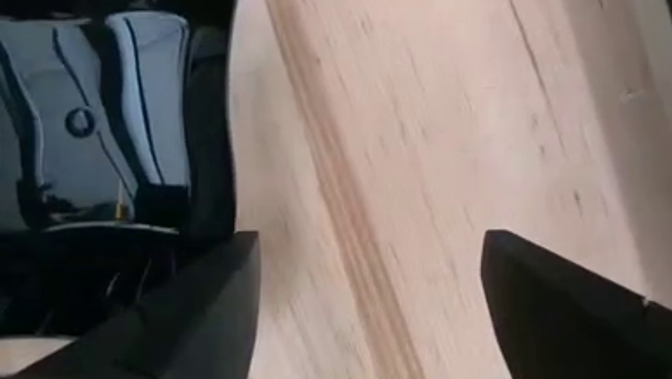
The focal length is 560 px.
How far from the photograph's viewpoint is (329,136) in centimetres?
13.9

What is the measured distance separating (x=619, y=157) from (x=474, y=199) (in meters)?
0.04

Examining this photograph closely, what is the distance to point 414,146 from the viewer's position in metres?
0.14

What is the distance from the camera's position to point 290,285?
0.464ft

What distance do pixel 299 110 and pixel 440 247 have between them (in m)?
0.05

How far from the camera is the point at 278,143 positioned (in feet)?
0.45

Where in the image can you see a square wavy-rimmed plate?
(4, 103)

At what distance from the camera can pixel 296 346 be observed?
0.14m

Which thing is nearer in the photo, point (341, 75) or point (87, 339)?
point (87, 339)

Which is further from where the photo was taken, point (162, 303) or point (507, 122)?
point (507, 122)

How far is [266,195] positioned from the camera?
0.457ft

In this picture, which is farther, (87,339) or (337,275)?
(337,275)

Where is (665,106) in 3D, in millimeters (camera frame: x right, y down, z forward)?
(82, -20, 139)

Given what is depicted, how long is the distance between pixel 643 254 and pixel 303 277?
85 mm

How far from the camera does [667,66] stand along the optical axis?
0.453ft

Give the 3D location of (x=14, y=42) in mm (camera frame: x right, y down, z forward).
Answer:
(-78, -36, 133)

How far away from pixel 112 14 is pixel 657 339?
5.06 inches

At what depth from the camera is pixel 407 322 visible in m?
0.14
